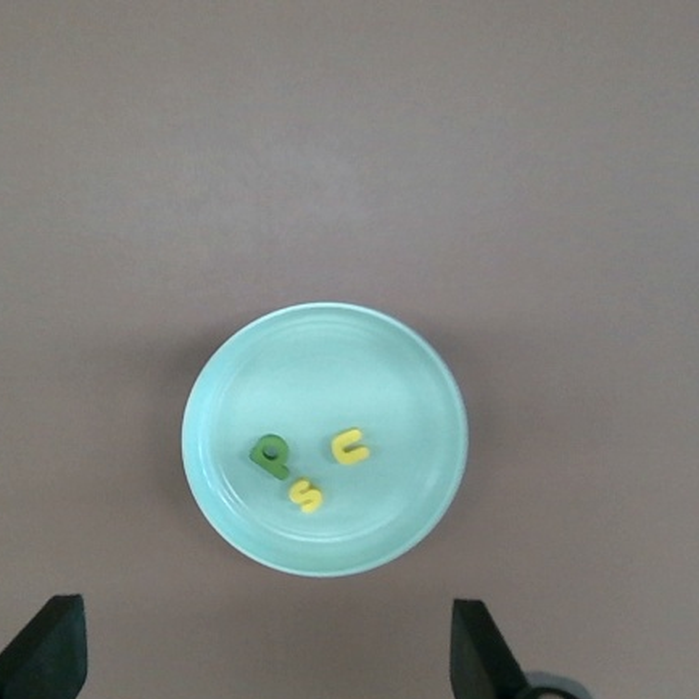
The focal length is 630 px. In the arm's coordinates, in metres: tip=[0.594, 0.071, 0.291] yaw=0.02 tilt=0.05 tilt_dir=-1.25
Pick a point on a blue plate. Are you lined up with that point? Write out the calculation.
Blue plate: at (292, 492)
Going straight down, the gripper lands at: (290, 403)
Offset right in the image ≈ 0.000 m
Offset up in the image ≈ -0.066 m
Image right, in the arm's axes = (cos(yaw), sin(yaw)) = (cos(0.02), sin(0.02)) = (1.000, 0.020)
Image up, in the arm's axes = (-sin(yaw), cos(yaw)) = (-0.020, 1.000)
Move = offset right · image right + offset up · image up = 0.000 · (1.000, 0.020) + (-0.066) · (-0.020, 1.000) = (0.001, -0.066) m
New position = tip + move = (0.594, 0.071) + (0.001, -0.066) = (0.595, 0.005) m
Length of the move = √(0.001² + (-0.066)²) = 0.066 m
Lined up (within 0.02 m)? 0.066 ≥ 0.02, so no
